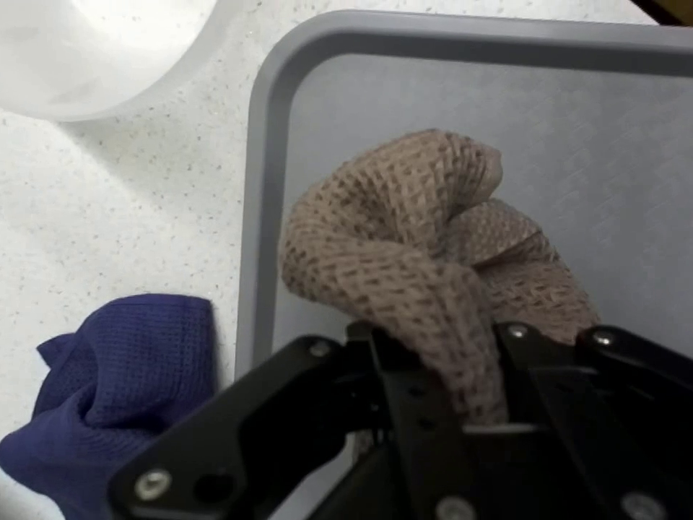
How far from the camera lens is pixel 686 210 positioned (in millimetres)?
281

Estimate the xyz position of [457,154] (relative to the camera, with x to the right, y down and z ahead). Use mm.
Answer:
(31, -29, 148)

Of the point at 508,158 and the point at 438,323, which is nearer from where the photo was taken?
the point at 438,323

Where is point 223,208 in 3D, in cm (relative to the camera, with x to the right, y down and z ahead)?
(-8.0, -3.3, 33.7)

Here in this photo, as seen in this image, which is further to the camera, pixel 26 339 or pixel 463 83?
pixel 26 339

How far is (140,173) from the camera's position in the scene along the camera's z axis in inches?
13.52

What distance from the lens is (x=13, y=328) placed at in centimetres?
39.6

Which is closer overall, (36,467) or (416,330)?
(416,330)

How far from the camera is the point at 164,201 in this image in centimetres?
34.5

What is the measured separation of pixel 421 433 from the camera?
0.282 ft

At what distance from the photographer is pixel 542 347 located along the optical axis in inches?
4.72

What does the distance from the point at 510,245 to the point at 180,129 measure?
23.9 cm

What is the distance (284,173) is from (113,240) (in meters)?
0.136

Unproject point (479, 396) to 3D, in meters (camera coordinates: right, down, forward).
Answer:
(0.029, 0.029, 0.115)

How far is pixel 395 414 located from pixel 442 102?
0.235m

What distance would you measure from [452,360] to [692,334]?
24.6cm

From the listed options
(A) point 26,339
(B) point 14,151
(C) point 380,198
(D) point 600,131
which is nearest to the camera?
(C) point 380,198

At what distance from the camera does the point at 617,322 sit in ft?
0.993

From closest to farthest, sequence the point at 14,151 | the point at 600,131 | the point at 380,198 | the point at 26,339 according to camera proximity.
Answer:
the point at 380,198 → the point at 600,131 → the point at 14,151 → the point at 26,339

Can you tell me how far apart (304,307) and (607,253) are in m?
0.179

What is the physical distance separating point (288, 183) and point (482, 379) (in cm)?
22.7

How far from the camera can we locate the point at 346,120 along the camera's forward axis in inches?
12.02

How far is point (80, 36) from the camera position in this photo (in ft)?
1.051
